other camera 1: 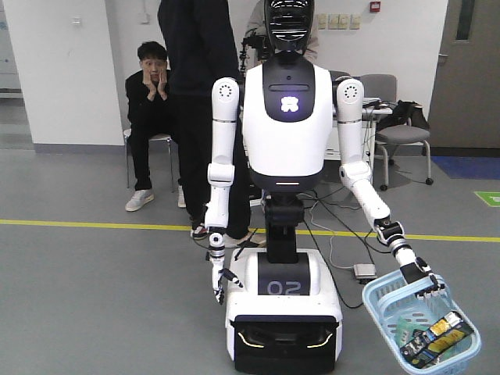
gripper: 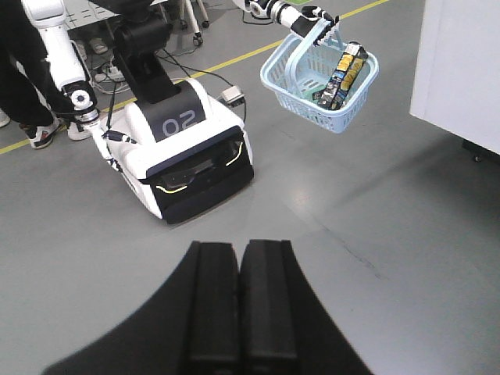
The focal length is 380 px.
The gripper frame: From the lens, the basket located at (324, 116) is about 1.072 m away.
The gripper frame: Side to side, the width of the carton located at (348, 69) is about 0.063 m.
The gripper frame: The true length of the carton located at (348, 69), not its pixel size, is 0.190 m.
